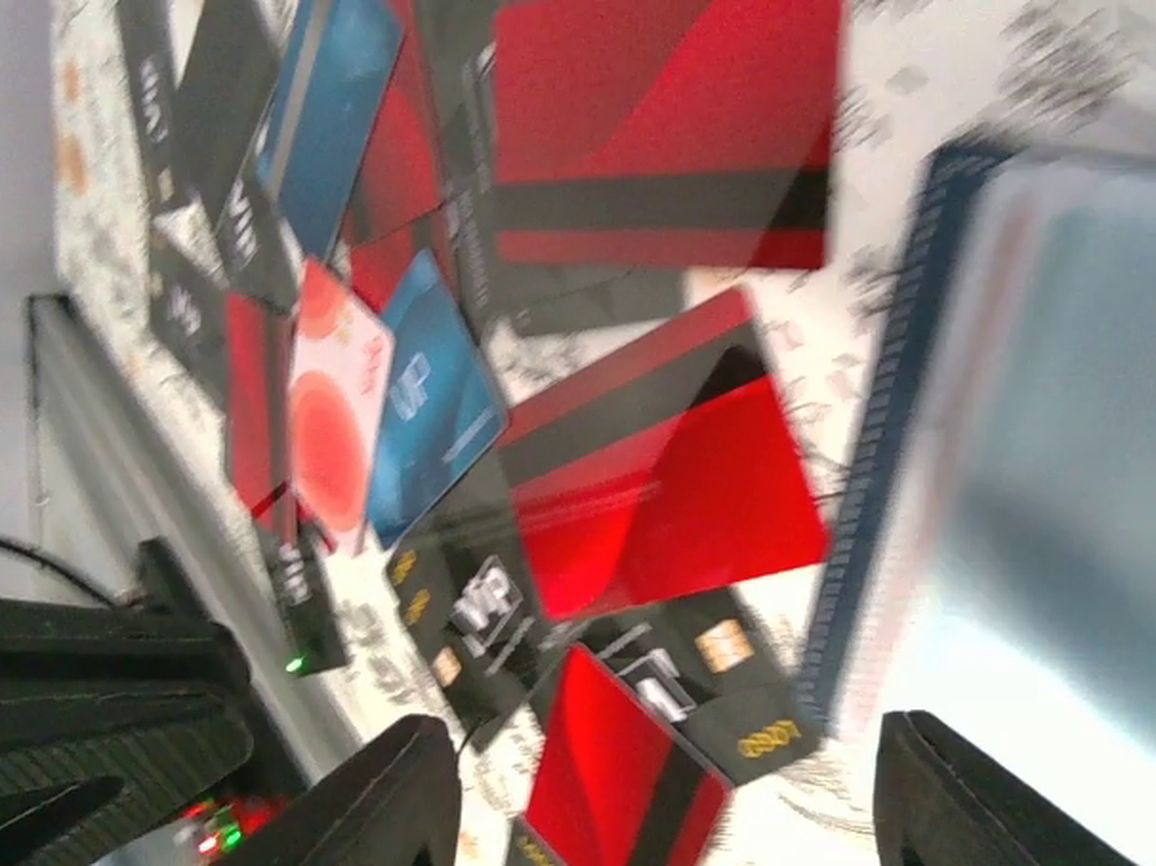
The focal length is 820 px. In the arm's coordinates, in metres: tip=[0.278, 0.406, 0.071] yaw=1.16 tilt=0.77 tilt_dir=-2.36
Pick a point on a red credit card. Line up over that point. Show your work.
Red credit card: pixel (647, 453)
Spot straight below the gripper: (924, 612)
Gap right in the image ≈ -0.063 m
Gap up in the image ≈ 0.022 m
Image right, in the arm's axes = (cos(yaw), sin(yaw)) = (cos(1.16), sin(1.16)) = (0.399, 0.917)
Image up, in the arm's axes = (-sin(yaw), cos(yaw)) = (-0.917, 0.399)
Move = gap right × image right + gap up × image up = -0.063 × (0.399, 0.917) + 0.022 × (-0.917, 0.399) = (-0.045, -0.049) m
Target = tip + move = (0.278, 0.406) + (-0.045, -0.049) = (0.233, 0.357) m
Distance to move = √((-0.045)² + (-0.049)²) = 0.067 m
Lined up before moving (within 0.02 m)? 0.067 ≥ 0.02, so no
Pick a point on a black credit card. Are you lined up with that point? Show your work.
Black credit card: pixel (491, 647)
Spot straight below the gripper: (924, 612)
Gap right in the image ≈ -0.123 m
Gap up in the image ≈ -0.040 m
Image right, in the arm's axes = (cos(yaw), sin(yaw)) = (cos(1.16), sin(1.16)) = (0.399, 0.917)
Image up, in the arm's axes = (-sin(yaw), cos(yaw)) = (-0.917, 0.399)
Move = gap right × image right + gap up × image up = -0.123 × (0.399, 0.917) + (-0.040) × (-0.917, 0.399) = (-0.012, -0.129) m
Target = tip + move = (0.278, 0.406) + (-0.012, -0.129) = (0.266, 0.277) m
Distance to move = √((-0.012)² + (-0.129)²) = 0.130 m
Lined up (within 0.02 m)? 0.130 ≥ 0.02, so no
